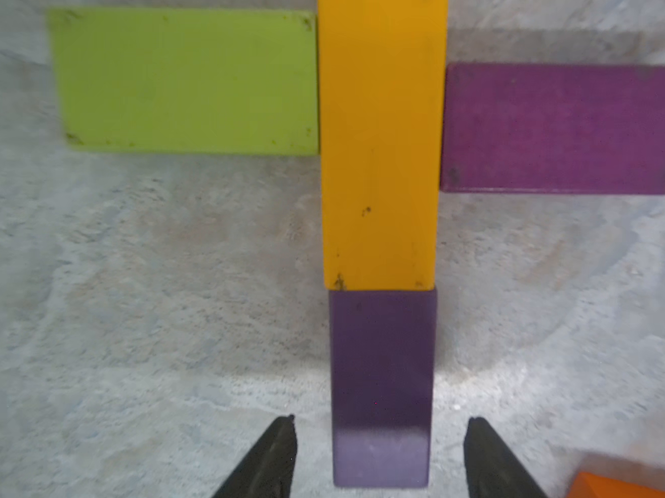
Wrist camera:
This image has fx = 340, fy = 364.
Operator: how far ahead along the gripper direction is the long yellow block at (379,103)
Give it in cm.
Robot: Roughly 2.1 centimeters.
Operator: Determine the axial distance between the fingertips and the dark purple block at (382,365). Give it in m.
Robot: That'd be 0.006 meters.
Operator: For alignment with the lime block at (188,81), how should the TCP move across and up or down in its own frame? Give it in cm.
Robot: To center the lime block at (188,81) on the tool axis, the gripper moves 4.4 centimeters to the left and 8.3 centimeters up.
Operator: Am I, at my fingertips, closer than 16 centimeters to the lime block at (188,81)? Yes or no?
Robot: yes
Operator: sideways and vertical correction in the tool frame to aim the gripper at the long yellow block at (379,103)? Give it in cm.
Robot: Move the gripper 0.1 centimeters to the left and 7.9 centimeters up.
